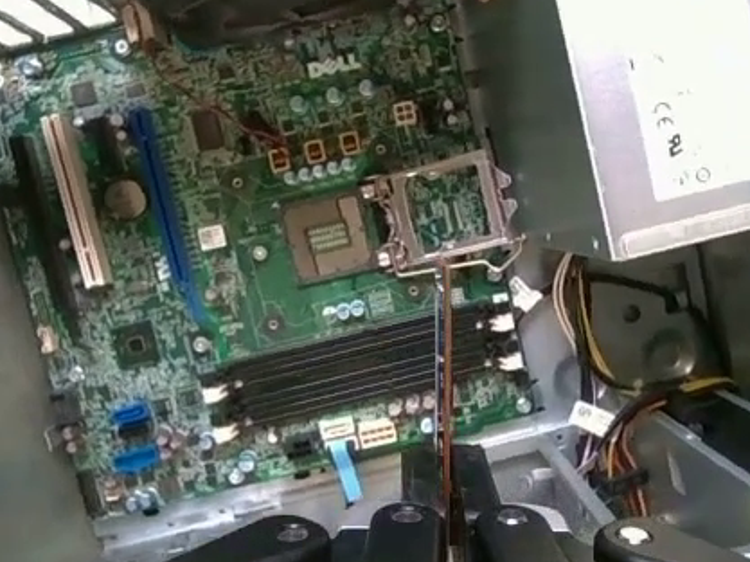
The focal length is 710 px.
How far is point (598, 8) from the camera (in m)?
0.223
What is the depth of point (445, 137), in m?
0.364
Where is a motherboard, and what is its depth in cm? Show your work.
Pixel: (234, 218)
Edges: (28, 295), (503, 188)
Size in the image = sqrt((503 - 28)^2 + (295 - 188)^2) = 487 px
True size: about 24.6 cm
Depth = focal length * true size / size in the image = 710 * 24.6 / 487 = 35.9 cm
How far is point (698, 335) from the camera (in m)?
0.389
